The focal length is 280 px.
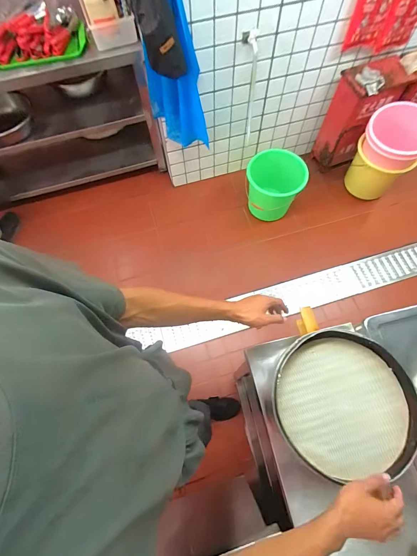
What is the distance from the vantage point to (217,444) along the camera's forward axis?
51.34 inches

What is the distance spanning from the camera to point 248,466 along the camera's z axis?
1225 mm

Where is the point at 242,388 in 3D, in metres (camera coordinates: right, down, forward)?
(0.158, 0.512, 1.282)

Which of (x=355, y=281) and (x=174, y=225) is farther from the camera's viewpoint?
(x=174, y=225)

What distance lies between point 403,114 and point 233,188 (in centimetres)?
98.8

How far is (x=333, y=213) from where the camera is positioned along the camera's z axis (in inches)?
69.57

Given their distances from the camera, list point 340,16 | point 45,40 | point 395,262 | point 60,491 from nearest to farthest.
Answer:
point 60,491
point 45,40
point 340,16
point 395,262

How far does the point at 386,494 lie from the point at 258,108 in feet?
5.688

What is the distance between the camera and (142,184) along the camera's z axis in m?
1.840

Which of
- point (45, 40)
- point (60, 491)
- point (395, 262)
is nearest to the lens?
point (60, 491)

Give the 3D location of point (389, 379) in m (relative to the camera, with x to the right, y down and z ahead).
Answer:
(0.391, 0.218, 0.597)

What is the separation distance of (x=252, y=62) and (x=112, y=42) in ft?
2.084

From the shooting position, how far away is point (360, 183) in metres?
1.684

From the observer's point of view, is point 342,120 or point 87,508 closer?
point 87,508

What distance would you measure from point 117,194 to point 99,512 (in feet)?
6.109

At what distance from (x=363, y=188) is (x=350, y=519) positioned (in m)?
1.749

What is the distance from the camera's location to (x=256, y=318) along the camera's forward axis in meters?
0.571

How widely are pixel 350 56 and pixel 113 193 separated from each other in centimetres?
155.2

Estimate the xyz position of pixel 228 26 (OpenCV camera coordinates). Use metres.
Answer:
(0.087, -1.073, 1.182)

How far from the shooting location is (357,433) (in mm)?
560

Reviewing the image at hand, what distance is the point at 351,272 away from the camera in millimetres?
1662

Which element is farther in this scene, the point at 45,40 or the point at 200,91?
the point at 200,91

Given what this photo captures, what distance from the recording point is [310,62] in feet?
4.732
